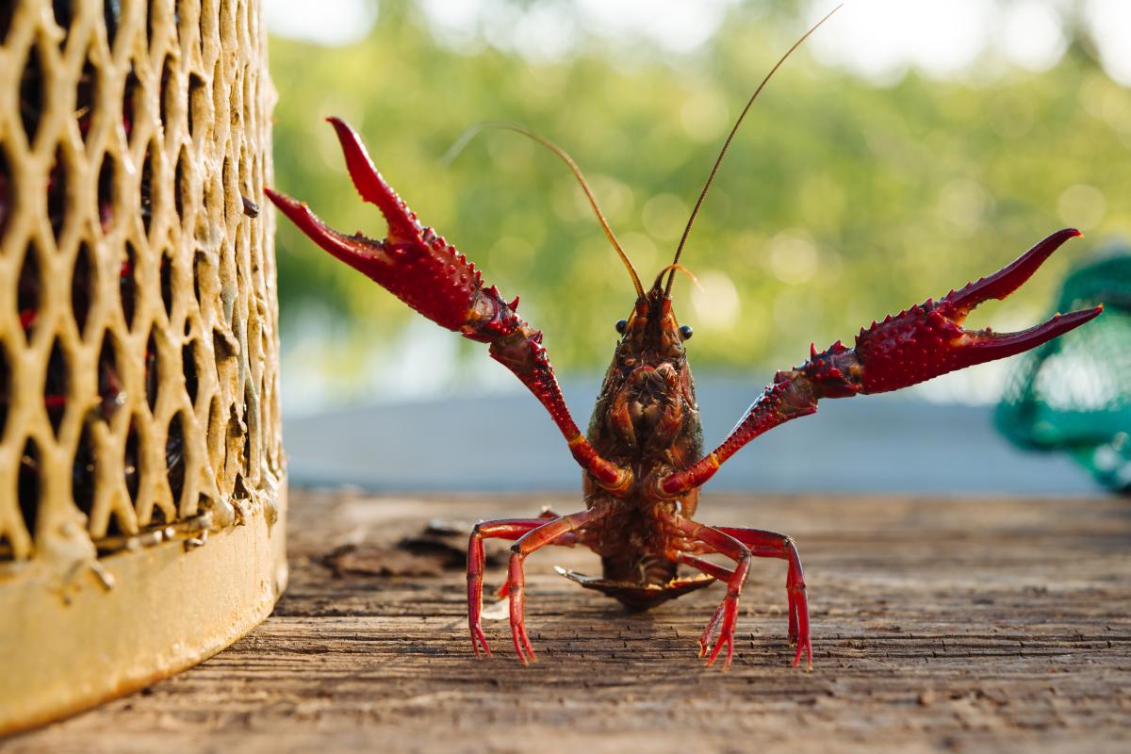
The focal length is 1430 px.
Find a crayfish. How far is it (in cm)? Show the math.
Pixel: (657, 404)
Opposite edges: (278, 207), (1087, 320)
Size in pixels = √((1087 - 278)² + (320 - 207)²) = 817 px
True size ≈ 17.5 cm
Depth = focal length × true size / size in pixels = 1430 × 17.5 / 817 = 30.6 cm
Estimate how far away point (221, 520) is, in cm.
27.8
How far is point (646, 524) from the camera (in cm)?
32.0
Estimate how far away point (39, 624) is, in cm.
24.3
